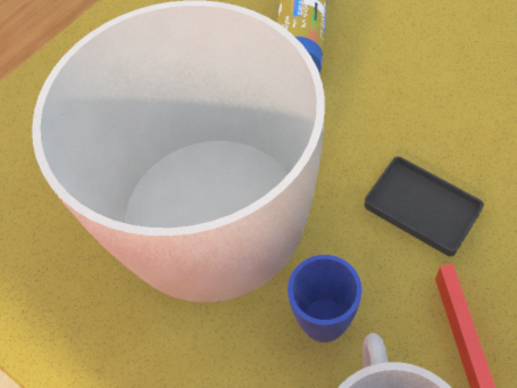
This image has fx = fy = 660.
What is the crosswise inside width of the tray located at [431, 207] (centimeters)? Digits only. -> 5.0
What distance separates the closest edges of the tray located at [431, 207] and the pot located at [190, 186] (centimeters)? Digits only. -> 4.6
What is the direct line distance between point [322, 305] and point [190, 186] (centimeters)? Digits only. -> 15.2
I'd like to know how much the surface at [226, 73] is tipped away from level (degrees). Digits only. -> 84
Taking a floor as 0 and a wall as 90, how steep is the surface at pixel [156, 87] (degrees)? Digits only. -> 84
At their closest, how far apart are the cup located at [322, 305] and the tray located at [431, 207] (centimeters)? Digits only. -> 7.8
